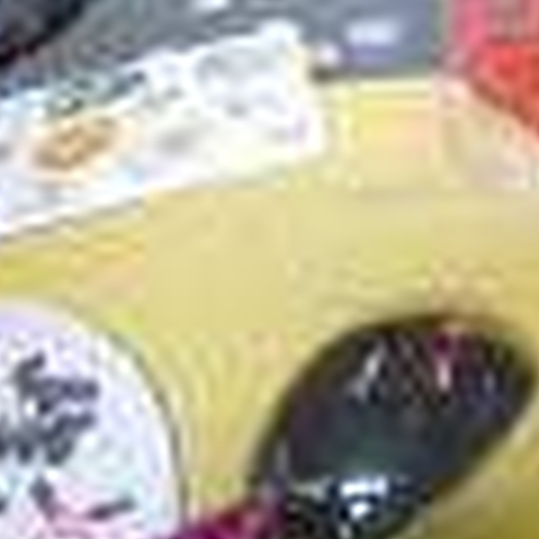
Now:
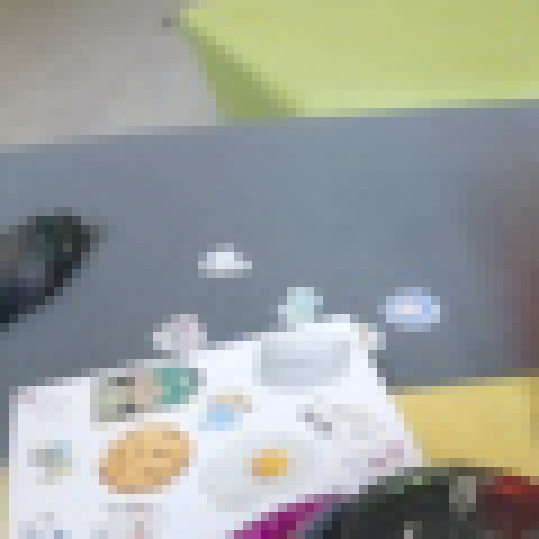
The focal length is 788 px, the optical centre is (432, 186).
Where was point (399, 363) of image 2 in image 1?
[342, 70]
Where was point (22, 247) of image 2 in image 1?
out of view
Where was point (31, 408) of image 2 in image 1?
out of view
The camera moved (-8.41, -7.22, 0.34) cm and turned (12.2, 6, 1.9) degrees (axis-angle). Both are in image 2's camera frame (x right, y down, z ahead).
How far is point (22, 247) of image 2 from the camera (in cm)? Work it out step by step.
In image 1: out of view, so can't triangulate
Depth ≈ 55.2 cm
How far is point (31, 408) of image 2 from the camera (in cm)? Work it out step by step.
In image 1: out of view, so can't triangulate
Depth ≈ 39.3 cm
